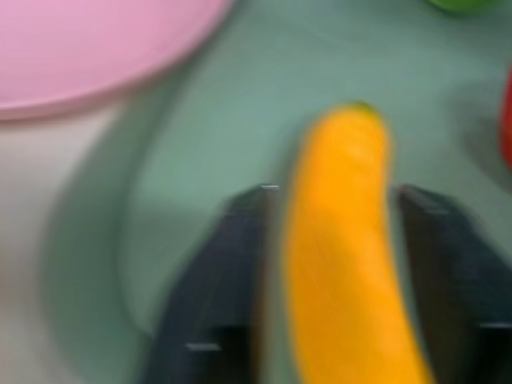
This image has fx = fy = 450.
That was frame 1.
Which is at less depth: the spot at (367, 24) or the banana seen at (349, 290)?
The banana seen at (349, 290) is the nearer one.
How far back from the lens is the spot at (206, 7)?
0.208 m or so.
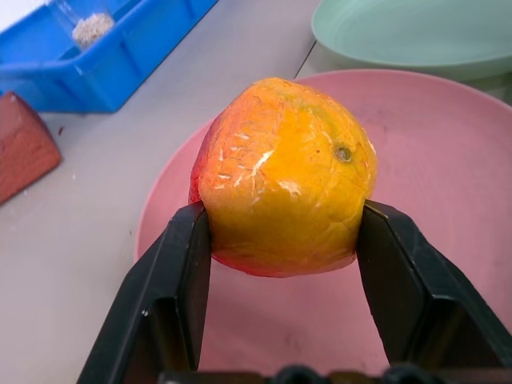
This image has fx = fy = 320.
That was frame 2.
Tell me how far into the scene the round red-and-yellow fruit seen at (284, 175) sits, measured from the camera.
The camera is 0.080 m from the round red-and-yellow fruit seen at (284, 175).
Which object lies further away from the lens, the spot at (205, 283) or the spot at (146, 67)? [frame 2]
It would be the spot at (146, 67).
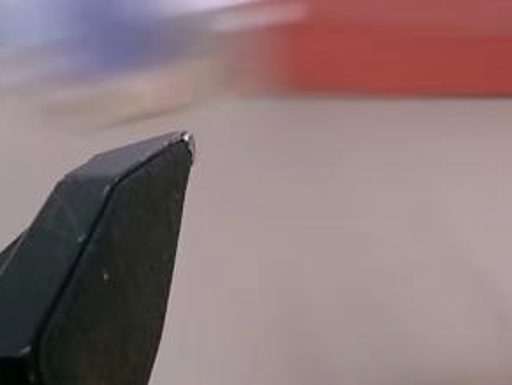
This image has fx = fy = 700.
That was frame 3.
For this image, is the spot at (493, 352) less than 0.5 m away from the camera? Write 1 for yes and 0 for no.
1
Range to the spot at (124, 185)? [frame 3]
0.080 m or so.
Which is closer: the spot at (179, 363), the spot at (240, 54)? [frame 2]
The spot at (179, 363), by the look of it.
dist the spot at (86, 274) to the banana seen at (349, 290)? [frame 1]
Around 0.087 m.
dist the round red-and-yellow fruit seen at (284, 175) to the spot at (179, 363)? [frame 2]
I get 0.049 m.
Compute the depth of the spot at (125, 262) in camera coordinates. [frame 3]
Around 0.080 m.
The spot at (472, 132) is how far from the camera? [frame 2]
I'd say 0.155 m.
